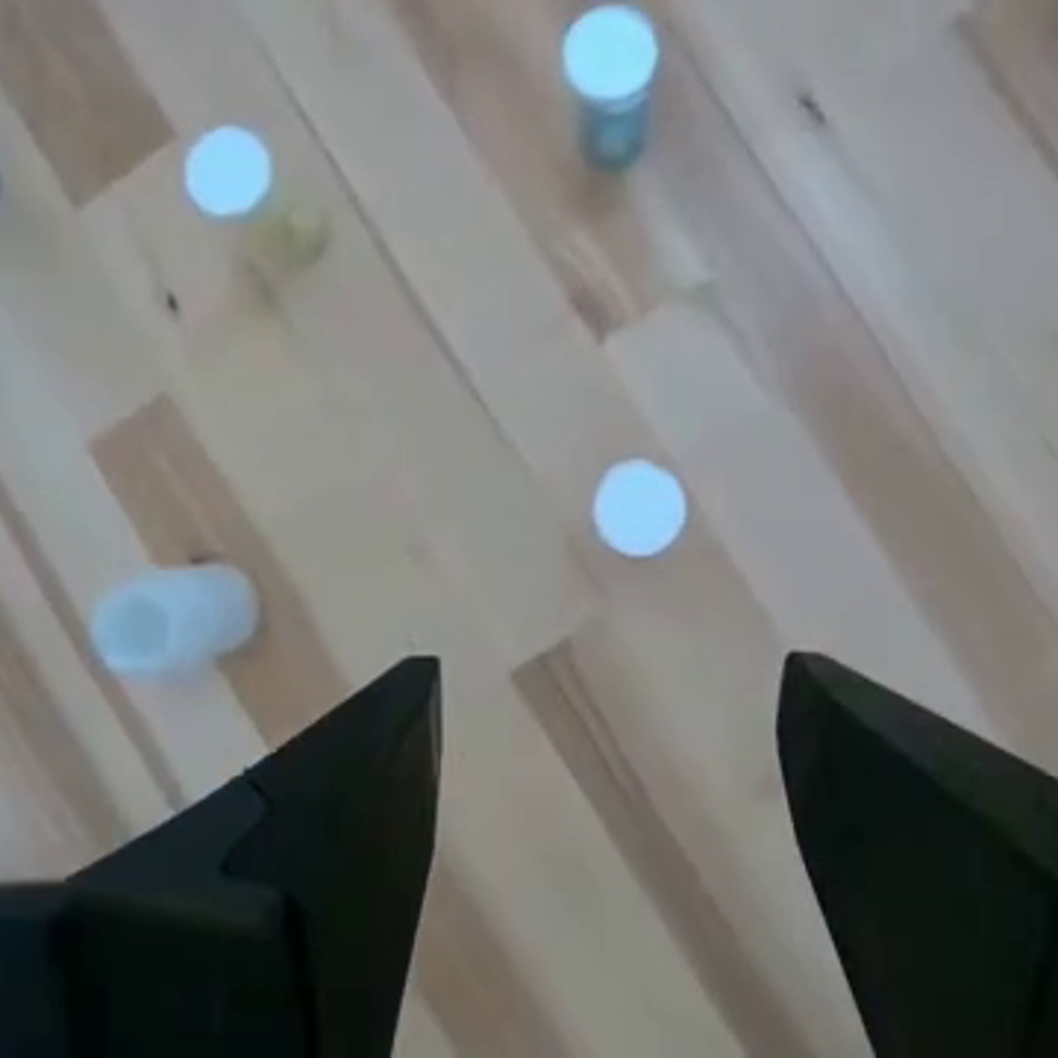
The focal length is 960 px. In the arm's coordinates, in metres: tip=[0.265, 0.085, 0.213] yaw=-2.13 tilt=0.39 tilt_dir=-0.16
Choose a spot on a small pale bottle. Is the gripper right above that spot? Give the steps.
Small pale bottle: at (233, 189)
Spot straight below the gripper: (661, 589)
Gap right in the image ≈ -0.123 m
Gap up in the image ≈ 0.121 m
Image right, in the arm's axes = (cos(yaw), sin(yaw)) = (cos(-2.13), sin(-2.13)) = (-0.531, -0.848)
Image up, in the arm's axes = (-sin(yaw), cos(yaw)) = (0.848, -0.531)
Move = gap right × image right + gap up × image up = -0.123 × (-0.531, -0.848) + 0.121 × (0.848, -0.531) = (0.168, 0.040) m
Goal = tip + move = (0.265, 0.085) + (0.168, 0.040) = (0.433, 0.125) m
Distance to move = √(0.168² + 0.040²) = 0.173 m
Lined up (within 0.02 m)? 0.173 ≥ 0.02, so no
